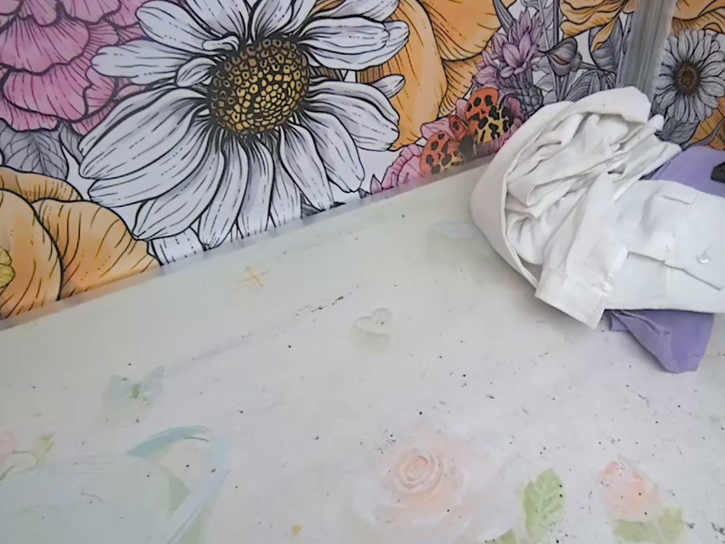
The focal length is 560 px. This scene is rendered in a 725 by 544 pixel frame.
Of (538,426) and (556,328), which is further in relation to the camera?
(556,328)

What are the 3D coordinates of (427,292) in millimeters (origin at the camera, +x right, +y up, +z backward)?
(67, -19, -550)

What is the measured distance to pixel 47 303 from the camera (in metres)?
0.616

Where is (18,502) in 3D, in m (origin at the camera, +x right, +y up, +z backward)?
(-0.221, -0.147, -0.423)

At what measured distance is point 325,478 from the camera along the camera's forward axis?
402 millimetres

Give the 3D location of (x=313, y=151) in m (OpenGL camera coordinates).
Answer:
(-0.044, 0.119, -0.666)

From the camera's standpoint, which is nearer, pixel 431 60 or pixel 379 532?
pixel 379 532

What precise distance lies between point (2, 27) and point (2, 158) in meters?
0.094

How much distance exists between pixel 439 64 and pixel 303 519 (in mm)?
505

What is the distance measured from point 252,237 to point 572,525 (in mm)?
455

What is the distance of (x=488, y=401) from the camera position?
436mm

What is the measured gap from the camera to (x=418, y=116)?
2.314 ft

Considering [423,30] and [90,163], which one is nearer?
[90,163]

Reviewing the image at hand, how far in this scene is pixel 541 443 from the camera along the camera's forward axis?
1.310 ft

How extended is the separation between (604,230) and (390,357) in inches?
8.61

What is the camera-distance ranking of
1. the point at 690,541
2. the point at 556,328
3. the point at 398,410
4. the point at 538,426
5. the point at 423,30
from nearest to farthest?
1. the point at 690,541
2. the point at 538,426
3. the point at 398,410
4. the point at 556,328
5. the point at 423,30

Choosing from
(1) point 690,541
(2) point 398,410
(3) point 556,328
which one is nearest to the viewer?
(1) point 690,541

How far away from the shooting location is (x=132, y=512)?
40.4cm

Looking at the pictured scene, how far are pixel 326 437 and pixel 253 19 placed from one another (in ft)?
1.198

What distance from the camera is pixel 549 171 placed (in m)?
0.531

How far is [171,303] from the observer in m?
0.571

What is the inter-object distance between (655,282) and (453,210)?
0.258 m

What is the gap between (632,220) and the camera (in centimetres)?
48.3
